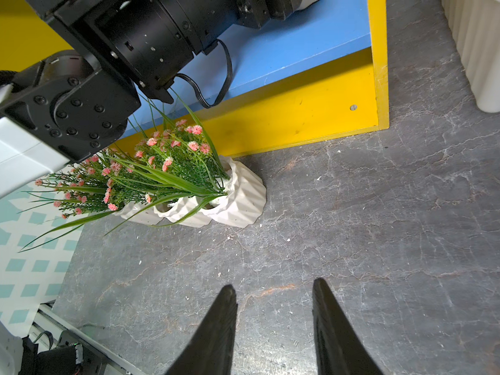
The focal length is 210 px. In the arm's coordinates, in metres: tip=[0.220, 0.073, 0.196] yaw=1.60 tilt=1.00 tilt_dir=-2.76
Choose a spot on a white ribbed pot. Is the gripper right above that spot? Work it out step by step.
White ribbed pot: pixel (237, 211)
Where the gripper would land: (347, 293)
Error right in the image ≈ -0.125 m
Error up in the image ≈ 0.097 m
Image right, in the arm's axes = (cos(yaw), sin(yaw)) = (cos(1.60), sin(1.60)) = (-0.029, 1.000)
Image up, in the arm's axes = (-sin(yaw), cos(yaw)) = (-1.000, -0.029)
Move = error right * image right + error up * image up = -0.125 * (-0.029, 1.000) + 0.097 * (-1.000, -0.029) = (-0.093, -0.128) m
New position = tip + move = (0.220, 0.073) + (-0.093, -0.128) = (0.127, -0.055) m
Length of the move = sqrt((-0.093)^2 + (-0.128)^2) = 0.158 m
Lined up (within 0.02 m)? 0.158 >= 0.02, so no
